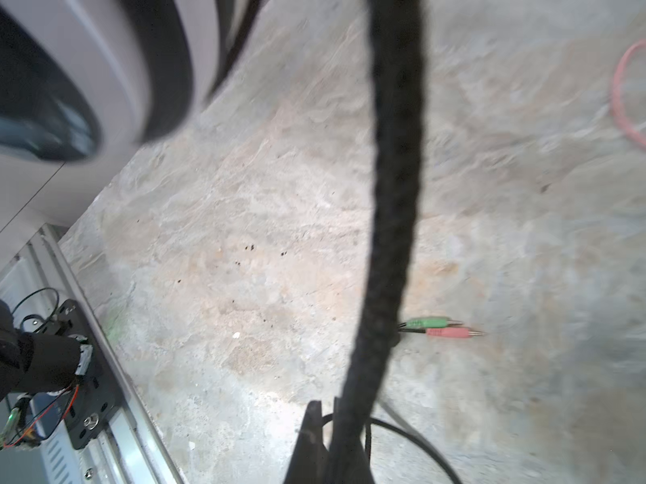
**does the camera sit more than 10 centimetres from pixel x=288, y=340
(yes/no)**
yes

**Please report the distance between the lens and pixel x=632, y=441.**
The picture puts pixel x=632, y=441 at a depth of 17.5 centimetres.

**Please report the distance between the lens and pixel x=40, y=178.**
From the lens, pixel x=40, y=178 is about 50.1 centimetres away.

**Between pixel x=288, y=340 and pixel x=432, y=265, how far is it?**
The distance separating pixel x=432, y=265 and pixel x=288, y=340 is roughly 16.5 centimetres.

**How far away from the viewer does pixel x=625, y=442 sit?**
The estimated depth of pixel x=625, y=442 from the camera is 17.6 centimetres.

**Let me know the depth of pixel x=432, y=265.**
In camera coordinates, pixel x=432, y=265 has a depth of 26.7 centimetres.

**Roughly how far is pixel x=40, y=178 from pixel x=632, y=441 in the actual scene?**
The straight-line distance between pixel x=40, y=178 and pixel x=632, y=441 is 81.9 centimetres.

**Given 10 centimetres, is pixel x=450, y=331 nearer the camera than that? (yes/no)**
no

